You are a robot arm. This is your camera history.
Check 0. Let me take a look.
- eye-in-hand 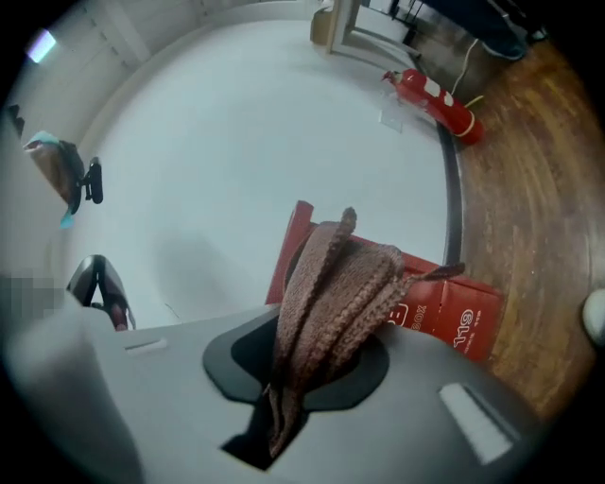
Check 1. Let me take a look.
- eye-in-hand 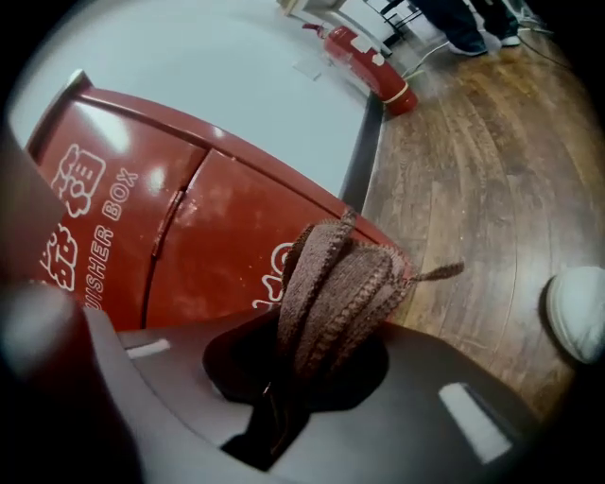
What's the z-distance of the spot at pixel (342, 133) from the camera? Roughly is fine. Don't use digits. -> Thirty-seven centimetres
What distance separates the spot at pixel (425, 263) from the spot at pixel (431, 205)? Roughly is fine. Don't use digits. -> Eleven centimetres
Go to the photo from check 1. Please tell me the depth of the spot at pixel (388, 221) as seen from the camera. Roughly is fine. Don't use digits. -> Twenty-nine centimetres
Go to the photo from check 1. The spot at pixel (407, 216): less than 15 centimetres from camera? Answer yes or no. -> No
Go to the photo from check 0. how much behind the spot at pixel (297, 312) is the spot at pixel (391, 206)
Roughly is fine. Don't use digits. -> Thirty-one centimetres
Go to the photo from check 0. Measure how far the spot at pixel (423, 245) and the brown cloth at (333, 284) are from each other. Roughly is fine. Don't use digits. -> Forty-six centimetres
